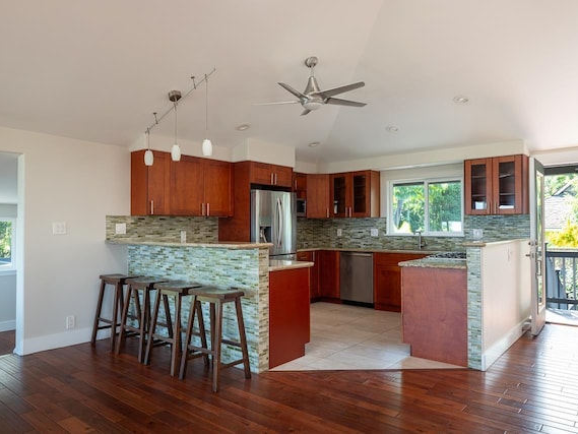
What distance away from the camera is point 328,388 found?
125 inches

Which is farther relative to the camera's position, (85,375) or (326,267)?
(326,267)

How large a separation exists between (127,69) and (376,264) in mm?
4315

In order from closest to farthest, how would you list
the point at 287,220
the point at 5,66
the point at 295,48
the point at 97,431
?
the point at 97,431
the point at 5,66
the point at 295,48
the point at 287,220

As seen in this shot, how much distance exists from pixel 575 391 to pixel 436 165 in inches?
149

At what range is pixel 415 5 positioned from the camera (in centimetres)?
337

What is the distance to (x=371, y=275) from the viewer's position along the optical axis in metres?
6.40

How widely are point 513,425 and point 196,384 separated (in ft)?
7.11

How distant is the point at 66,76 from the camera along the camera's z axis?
3.42 metres

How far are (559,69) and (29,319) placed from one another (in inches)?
216

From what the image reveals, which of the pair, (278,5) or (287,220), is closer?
(278,5)

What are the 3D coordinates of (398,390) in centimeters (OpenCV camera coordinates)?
(81, 128, 316)

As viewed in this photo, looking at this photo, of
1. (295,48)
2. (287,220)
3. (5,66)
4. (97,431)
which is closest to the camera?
(97,431)

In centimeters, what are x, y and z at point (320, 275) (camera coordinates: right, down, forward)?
(51, 96, 693)

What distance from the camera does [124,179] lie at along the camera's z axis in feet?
15.8

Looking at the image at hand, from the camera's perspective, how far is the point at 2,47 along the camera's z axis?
2.96 m

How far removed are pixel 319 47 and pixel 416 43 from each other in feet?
2.81

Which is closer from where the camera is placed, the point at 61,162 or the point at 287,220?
the point at 61,162

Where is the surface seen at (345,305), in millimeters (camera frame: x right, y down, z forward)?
(887, 1382, 6657)

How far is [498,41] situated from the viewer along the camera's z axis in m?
3.64

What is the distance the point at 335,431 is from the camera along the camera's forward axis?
251 cm

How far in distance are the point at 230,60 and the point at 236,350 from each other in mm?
2535

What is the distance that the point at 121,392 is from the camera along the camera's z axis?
3.07 meters
